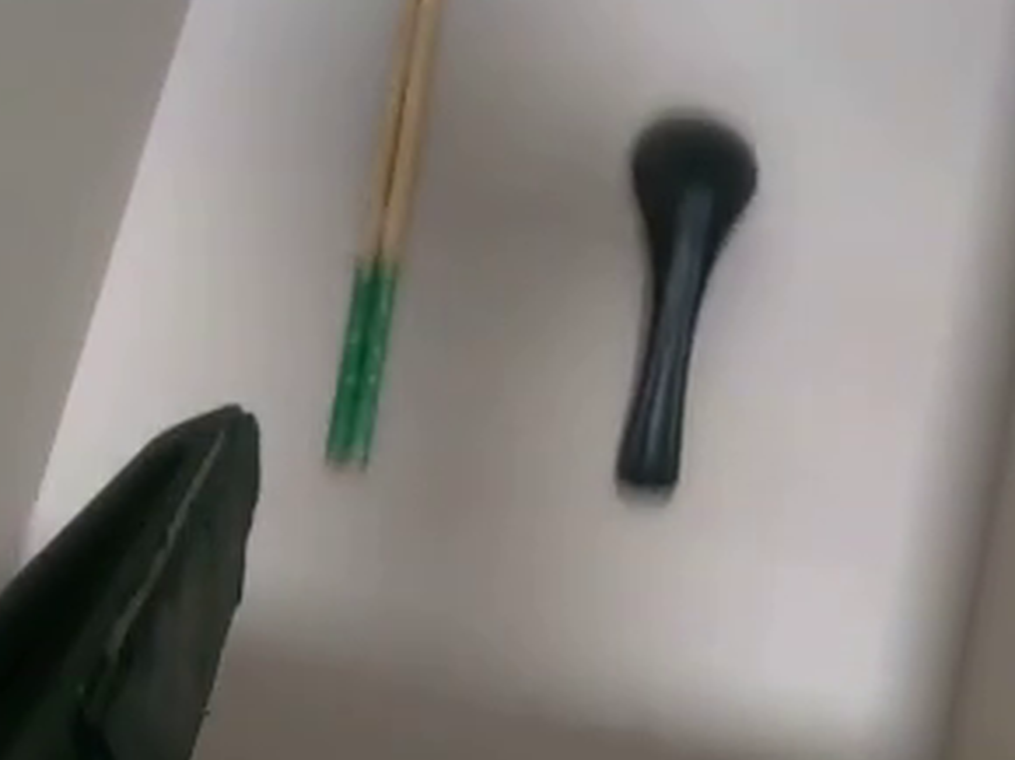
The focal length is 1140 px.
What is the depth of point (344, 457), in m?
0.41
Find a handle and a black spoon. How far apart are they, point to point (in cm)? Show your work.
Handle: pixel (652, 450), depth: about 41.0 cm
Black spoon: pixel (691, 152), depth: about 42.3 cm
Offset across the image: about 11.2 cm
Depth offset = 42.3 - 41.0 = 1.3 cm
Straight-line distance = sqrt(offset across the image^2 + depth offset^2) = sqrt(11.2^2 + 1.3^2) = 11.3 cm
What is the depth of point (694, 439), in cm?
42.0
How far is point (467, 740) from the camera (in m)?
0.40
